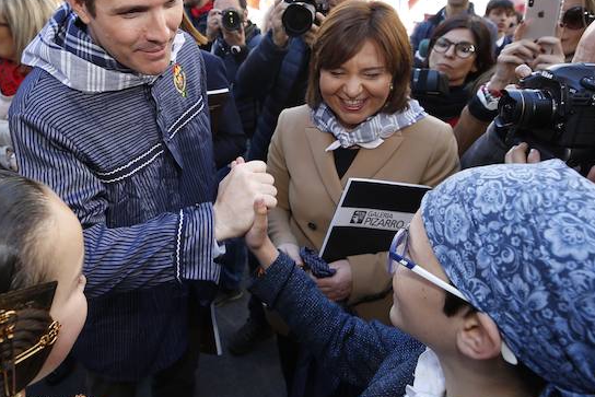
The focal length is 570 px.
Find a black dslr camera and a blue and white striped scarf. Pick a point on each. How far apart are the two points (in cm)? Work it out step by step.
Black dslr camera: at (556, 111), depth ≈ 102.2 cm
Blue and white striped scarf: at (81, 56), depth ≈ 99.6 cm
Offset in the image plane ≈ 85.2 cm
Depth offset = 102.2 - 99.6 = 2.6 cm
Distance = √(offset in the image plane² + depth offset²) = √(85.2² + 2.6²) = 85.2 cm
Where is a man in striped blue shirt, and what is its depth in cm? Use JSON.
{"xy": [131, 152], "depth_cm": 102.7}
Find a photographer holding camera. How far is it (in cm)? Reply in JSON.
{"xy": [287, 81], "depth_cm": 184.5}
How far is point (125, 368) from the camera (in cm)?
113.1
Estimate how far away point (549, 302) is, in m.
0.587
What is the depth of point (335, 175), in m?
1.291
